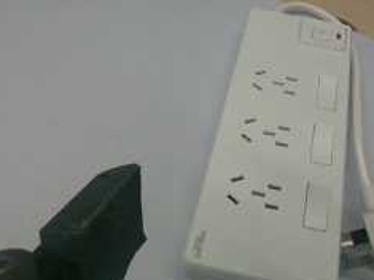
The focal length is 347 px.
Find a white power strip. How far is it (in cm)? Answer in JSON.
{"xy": [275, 147], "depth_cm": 22.4}
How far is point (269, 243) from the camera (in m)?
0.19
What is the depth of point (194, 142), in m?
0.25
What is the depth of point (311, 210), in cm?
20.4
